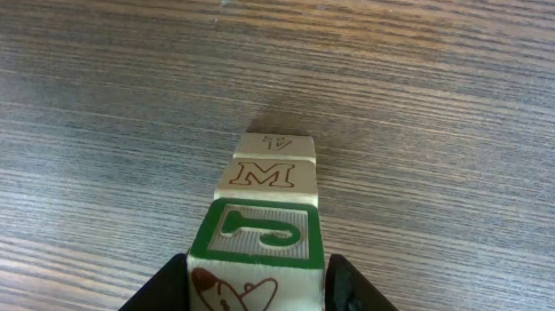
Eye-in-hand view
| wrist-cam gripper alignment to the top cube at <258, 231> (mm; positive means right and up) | [0, 14] |
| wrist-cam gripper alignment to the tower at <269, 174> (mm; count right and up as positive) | [3, 12] |
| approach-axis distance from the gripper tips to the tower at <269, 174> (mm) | 29 |
